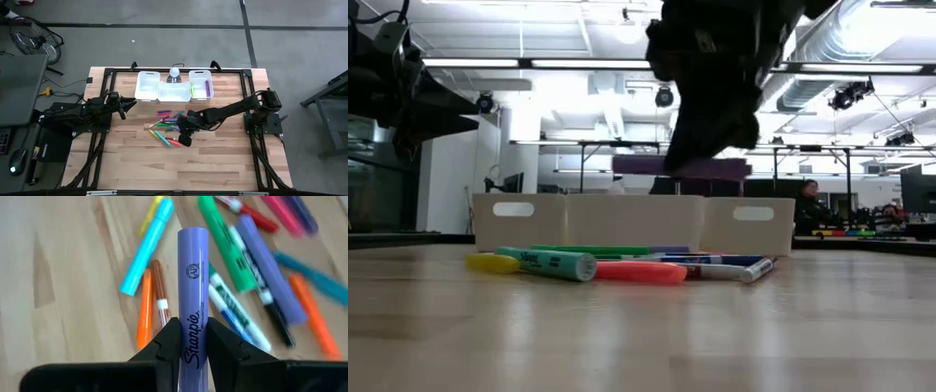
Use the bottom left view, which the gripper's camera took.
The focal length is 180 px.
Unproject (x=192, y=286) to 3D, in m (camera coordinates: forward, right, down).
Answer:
(0.091, 0.008, -0.004)

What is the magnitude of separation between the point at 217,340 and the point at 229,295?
109 millimetres

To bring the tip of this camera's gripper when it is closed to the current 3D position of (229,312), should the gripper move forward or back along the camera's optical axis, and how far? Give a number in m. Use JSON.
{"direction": "forward", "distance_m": 0.067}

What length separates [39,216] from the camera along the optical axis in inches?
9.84

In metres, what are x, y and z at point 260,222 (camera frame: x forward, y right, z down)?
(0.188, 0.089, -0.078)

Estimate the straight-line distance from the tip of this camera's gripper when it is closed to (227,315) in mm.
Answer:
77

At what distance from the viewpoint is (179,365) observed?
92 mm

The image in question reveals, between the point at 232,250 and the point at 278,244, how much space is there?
0.05 m

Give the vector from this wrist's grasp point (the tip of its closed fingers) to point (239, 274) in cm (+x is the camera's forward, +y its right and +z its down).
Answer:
(6.7, 5.2, -3.8)

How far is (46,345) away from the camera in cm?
21.7

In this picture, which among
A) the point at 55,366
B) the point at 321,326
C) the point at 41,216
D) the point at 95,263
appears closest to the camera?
the point at 55,366

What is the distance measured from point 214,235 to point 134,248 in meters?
0.10

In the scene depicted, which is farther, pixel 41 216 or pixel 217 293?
pixel 41 216

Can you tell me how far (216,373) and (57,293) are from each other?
22.9 centimetres

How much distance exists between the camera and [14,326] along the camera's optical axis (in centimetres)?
22.9

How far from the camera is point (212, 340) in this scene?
0.271ft

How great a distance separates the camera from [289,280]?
176 millimetres

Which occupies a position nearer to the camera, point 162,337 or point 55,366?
point 55,366

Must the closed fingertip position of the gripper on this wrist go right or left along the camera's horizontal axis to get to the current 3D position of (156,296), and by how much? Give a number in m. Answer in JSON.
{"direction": "left", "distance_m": 0.034}

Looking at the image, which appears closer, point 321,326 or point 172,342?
point 172,342

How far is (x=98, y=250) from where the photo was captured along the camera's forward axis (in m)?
0.22

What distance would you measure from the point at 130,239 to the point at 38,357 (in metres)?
0.18

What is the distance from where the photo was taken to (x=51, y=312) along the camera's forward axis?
222 mm

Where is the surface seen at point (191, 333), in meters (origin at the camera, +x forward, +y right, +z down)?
(0.090, 0.007, 0.020)

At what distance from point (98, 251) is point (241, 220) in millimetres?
173

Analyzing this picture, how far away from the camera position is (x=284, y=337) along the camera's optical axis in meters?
0.17

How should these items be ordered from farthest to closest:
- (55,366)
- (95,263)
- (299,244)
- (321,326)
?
(95,263) > (299,244) > (321,326) > (55,366)
